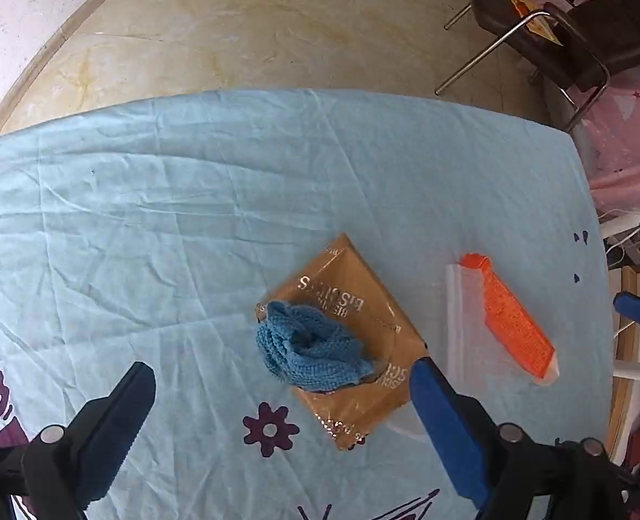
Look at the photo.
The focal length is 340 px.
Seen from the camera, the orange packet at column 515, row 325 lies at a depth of 16.8 centimetres.
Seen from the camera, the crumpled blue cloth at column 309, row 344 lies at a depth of 13.1 centimetres.
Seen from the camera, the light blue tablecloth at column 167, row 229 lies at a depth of 15.6 centimetres.
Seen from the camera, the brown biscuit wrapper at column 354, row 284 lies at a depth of 15.9 centimetres.
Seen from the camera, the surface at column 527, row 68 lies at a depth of 138.1 centimetres.
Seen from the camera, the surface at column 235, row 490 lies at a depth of 13.6 centimetres.
